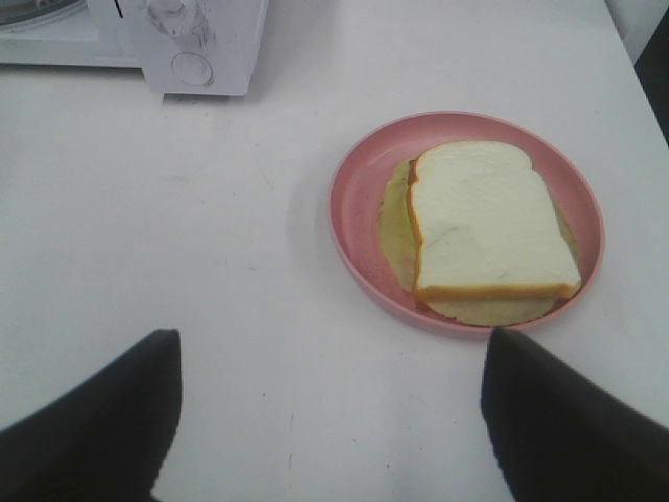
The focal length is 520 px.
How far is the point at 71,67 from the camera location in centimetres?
54.0

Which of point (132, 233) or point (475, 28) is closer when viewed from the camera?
point (132, 233)

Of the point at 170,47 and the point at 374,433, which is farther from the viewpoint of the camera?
the point at 170,47

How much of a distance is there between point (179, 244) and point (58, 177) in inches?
5.33

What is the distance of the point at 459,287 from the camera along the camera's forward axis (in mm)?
343

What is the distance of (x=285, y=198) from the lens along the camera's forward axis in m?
0.44

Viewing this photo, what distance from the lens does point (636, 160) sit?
47.1 centimetres

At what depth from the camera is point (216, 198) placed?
17.47 inches

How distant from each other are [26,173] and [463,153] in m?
0.37

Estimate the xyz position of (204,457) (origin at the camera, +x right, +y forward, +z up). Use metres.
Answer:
(-0.081, 0.327, -0.141)

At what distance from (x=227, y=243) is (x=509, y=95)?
312 mm

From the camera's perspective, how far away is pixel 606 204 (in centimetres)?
44.1

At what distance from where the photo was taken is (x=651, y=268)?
1.332ft

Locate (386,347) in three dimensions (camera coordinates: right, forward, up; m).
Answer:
(0.037, 0.367, -0.082)

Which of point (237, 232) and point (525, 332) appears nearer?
point (525, 332)

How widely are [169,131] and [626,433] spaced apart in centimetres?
47.3

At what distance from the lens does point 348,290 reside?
1.289ft
